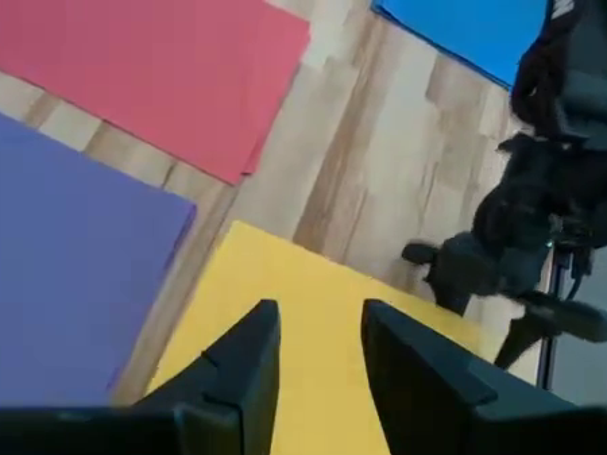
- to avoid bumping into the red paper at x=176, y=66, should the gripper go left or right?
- right
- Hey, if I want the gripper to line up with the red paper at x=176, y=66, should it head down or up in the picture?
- up
